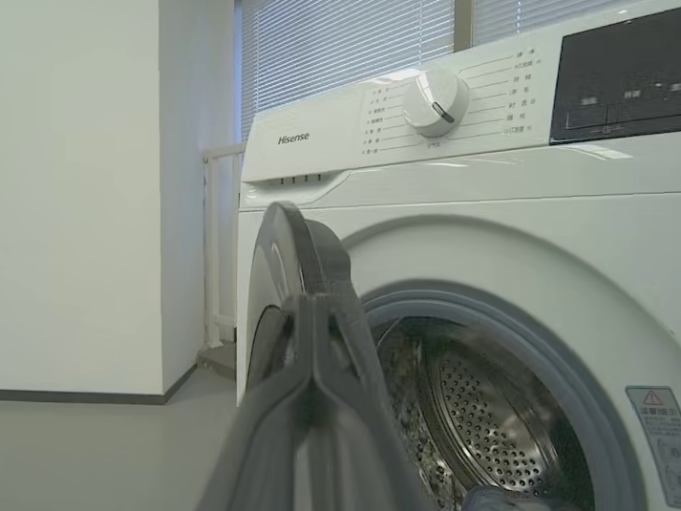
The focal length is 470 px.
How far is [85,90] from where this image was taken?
4.500 ft

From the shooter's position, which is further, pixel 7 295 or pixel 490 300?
pixel 7 295

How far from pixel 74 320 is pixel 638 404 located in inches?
61.84

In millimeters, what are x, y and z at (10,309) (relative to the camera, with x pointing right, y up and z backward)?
(-1084, -185, -1446)

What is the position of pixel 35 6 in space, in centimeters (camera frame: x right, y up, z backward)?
(-95.1, 78.2, -132.3)

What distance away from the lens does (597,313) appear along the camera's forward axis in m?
0.34

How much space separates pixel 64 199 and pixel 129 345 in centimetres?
51.8

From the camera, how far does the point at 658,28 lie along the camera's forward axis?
0.30 meters

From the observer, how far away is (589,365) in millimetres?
341

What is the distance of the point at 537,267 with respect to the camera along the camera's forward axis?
0.36 m

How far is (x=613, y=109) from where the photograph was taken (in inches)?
12.58

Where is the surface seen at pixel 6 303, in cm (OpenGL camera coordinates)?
(-110.2, -16.3, -144.5)

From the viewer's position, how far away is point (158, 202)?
1.43m

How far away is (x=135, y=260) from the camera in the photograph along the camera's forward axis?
1.44 meters

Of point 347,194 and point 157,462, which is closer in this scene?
point 347,194

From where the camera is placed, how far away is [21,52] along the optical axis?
4.383ft

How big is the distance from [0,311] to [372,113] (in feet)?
5.12

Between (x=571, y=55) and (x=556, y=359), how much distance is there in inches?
8.60

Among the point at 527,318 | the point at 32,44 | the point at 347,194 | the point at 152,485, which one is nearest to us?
the point at 527,318

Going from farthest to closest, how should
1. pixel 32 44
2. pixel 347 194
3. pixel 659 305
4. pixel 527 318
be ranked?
pixel 32 44, pixel 347 194, pixel 527 318, pixel 659 305

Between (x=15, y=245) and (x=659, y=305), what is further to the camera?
(x=15, y=245)

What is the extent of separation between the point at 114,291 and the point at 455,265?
1.33m

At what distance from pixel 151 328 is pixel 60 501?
551 millimetres
